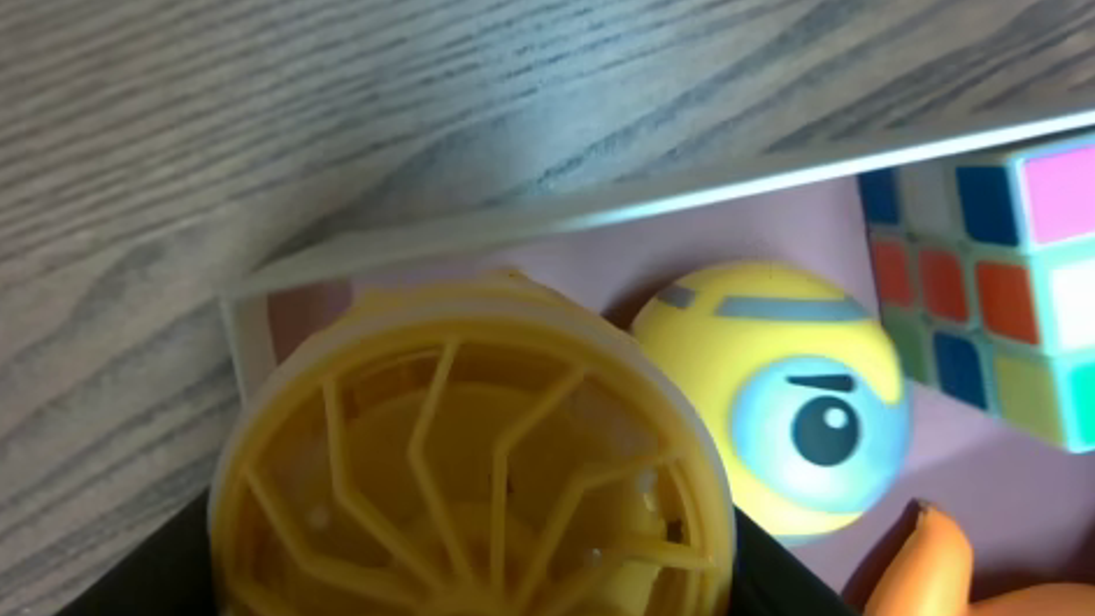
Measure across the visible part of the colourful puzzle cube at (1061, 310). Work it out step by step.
Actual size ~ 1.8 cm
Opposite edges: (1057, 251), (1064, 350)
Size in the image = sqrt((1064 - 1057)**2 + (350 - 251)**2) = 99 px
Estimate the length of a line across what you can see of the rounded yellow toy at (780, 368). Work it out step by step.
Actual size ~ 5.3 cm
Opposite edges: (720, 268), (864, 507)
Size in the image = sqrt((864 - 720)**2 + (507 - 268)**2) = 279 px
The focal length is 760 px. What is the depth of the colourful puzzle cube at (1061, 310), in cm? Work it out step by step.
Depth = focal length * actual size / size in the image = 760 * 1.8 / 99 = 13.8 cm
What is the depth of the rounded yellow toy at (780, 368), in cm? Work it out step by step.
Depth = focal length * actual size / size in the image = 760 * 5.3 / 279 = 14.4 cm
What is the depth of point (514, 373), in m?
0.071
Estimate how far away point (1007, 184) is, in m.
0.131
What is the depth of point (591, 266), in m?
0.188
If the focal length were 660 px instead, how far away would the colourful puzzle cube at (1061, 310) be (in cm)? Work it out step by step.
Depth = focal length * actual size / size in the image = 660 * 1.8 / 99 = 12.0 cm
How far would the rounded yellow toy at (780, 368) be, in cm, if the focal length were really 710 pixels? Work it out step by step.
Depth = focal length * actual size / size in the image = 710 * 5.3 / 279 = 13.5 cm
